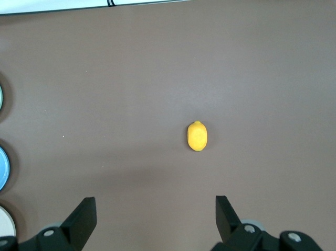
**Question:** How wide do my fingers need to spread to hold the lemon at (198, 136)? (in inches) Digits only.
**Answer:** 2.4

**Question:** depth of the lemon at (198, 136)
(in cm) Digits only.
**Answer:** 59.5

